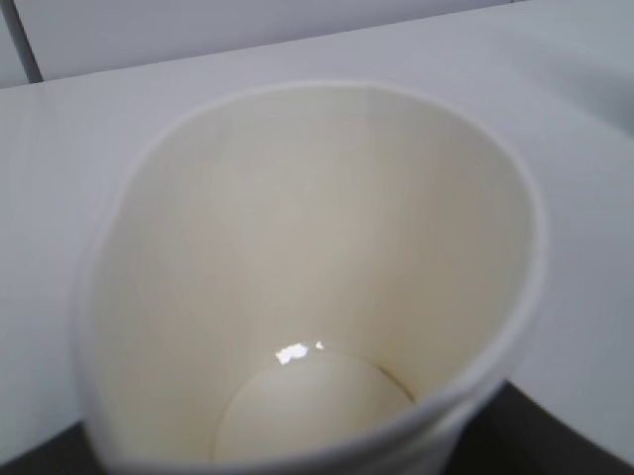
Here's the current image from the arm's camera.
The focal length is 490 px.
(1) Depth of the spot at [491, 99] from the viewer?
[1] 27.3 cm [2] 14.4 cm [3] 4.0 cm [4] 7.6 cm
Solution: 1
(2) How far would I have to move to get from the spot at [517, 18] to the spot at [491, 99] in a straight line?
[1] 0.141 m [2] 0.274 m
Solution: 1
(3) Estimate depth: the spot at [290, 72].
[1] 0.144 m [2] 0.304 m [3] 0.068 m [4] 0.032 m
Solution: 2
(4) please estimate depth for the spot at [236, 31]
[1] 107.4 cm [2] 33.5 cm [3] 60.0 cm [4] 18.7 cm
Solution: 2
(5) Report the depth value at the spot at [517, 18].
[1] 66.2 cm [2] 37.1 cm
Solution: 2
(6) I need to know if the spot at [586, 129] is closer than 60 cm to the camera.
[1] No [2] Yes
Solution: 2
